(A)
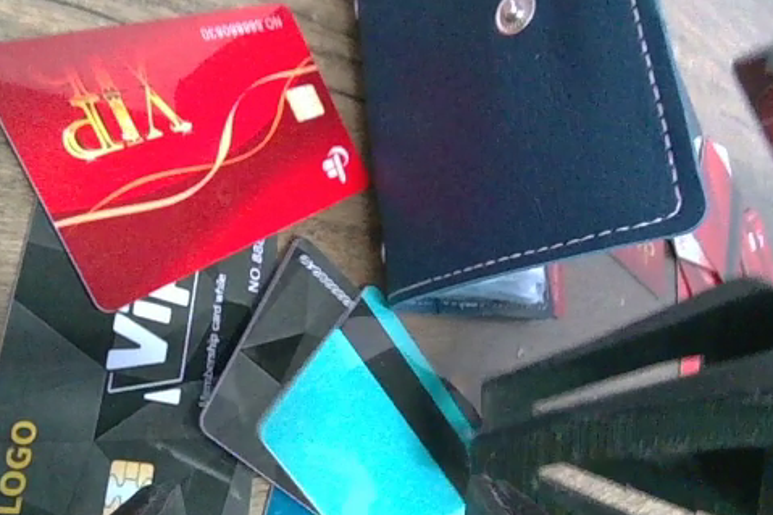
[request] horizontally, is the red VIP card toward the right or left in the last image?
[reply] left
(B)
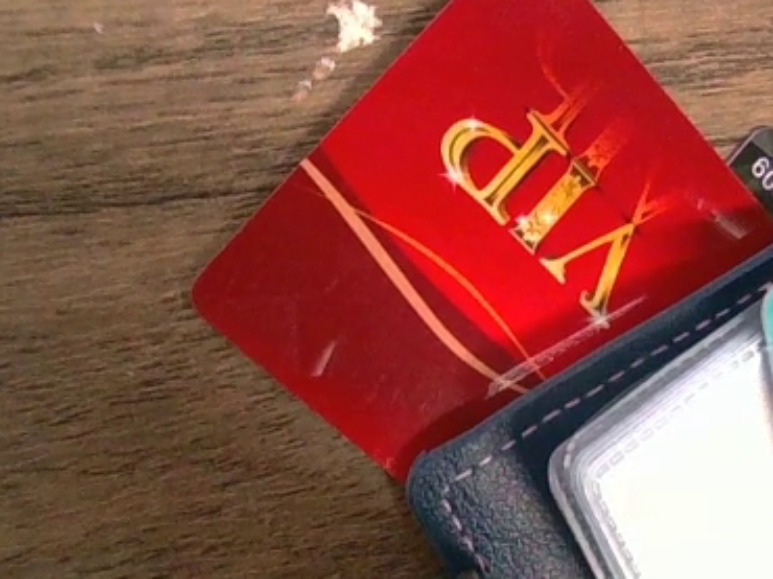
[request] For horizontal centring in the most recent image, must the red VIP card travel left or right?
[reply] left
